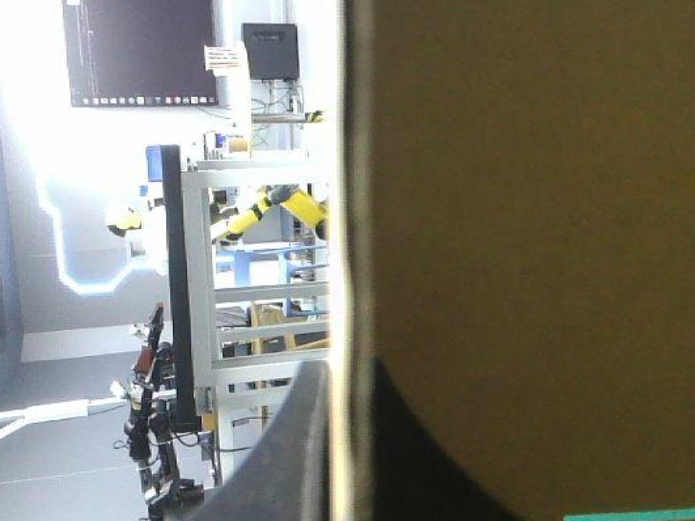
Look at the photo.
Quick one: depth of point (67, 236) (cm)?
About 629.6 cm
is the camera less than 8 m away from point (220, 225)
Yes
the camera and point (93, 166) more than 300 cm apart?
Yes
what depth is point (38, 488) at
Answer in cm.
About 412.9 cm
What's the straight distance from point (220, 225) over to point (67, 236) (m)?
About 3.321 m
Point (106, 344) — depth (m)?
About 6.472 m
